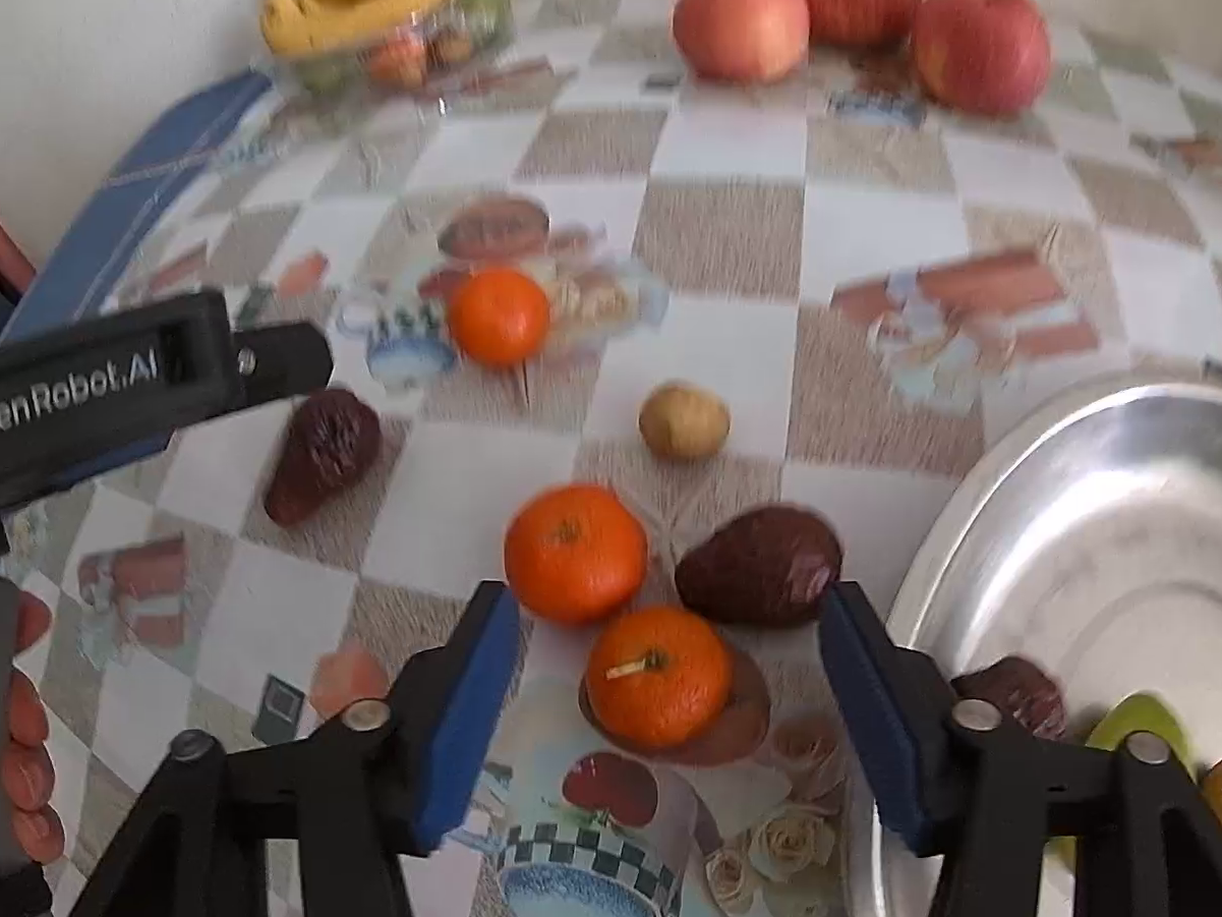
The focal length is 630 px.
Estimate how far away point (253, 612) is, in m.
0.193
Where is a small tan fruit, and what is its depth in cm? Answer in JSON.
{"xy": [680, 420], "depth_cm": 18.6}
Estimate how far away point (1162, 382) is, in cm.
15.6
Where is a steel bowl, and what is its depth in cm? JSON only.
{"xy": [1172, 540], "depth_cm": 16.2}
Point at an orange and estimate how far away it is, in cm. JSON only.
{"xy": [657, 683], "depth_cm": 14.4}
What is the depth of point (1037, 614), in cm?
16.1
